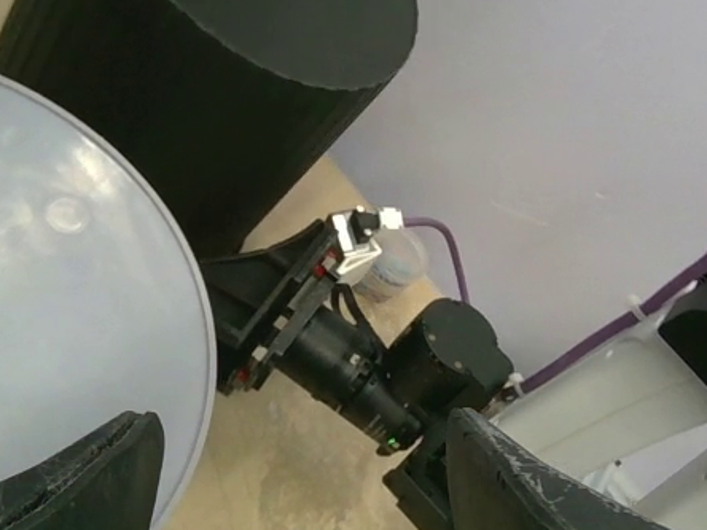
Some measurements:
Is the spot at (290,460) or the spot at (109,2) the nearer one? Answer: spot at (109,2)
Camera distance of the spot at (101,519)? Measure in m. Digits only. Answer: 0.105
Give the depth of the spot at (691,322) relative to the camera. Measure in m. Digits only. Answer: 0.277
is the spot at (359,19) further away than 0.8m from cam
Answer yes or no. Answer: No.
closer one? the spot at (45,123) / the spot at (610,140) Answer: spot at (45,123)
